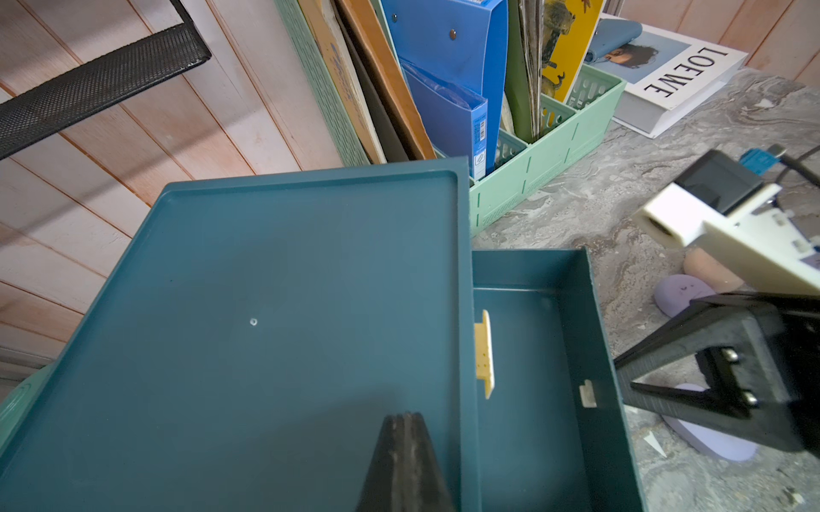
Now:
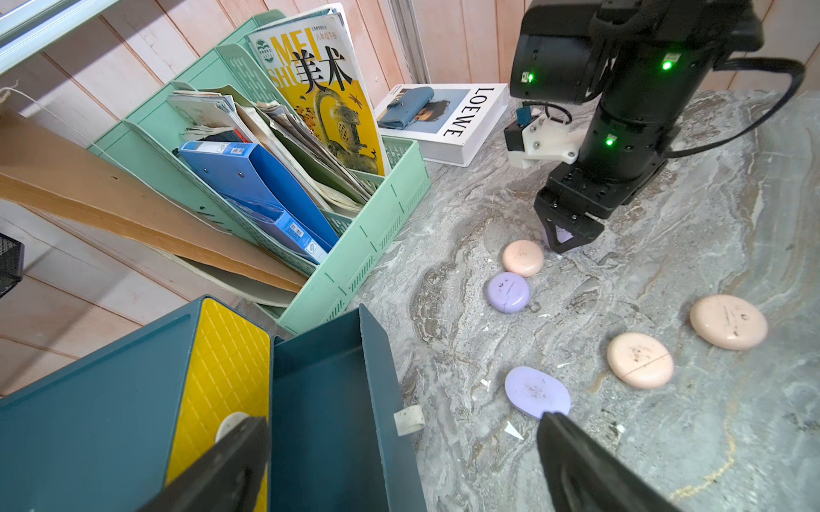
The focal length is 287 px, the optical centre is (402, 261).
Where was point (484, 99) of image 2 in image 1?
[711, 63]
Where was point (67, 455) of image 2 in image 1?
[294, 275]
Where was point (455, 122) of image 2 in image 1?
[663, 78]
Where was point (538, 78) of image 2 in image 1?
moved
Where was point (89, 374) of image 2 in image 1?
[305, 195]
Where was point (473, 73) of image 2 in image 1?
[684, 26]
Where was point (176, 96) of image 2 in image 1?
out of view
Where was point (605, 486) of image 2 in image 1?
on the gripper
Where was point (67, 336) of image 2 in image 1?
[191, 151]
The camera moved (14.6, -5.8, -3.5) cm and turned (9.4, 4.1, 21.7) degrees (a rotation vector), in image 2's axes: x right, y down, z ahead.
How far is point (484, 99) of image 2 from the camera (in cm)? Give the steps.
Match in image 1: (711, 63)
Lens distortion: small, but non-square pixels can throw off triangulation
Depth ~ 53.0 cm
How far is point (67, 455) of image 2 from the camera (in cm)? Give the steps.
Match in image 1: (294, 275)
Lens distortion: small, but non-square pixels can throw off triangulation
Depth ~ 17.0 cm
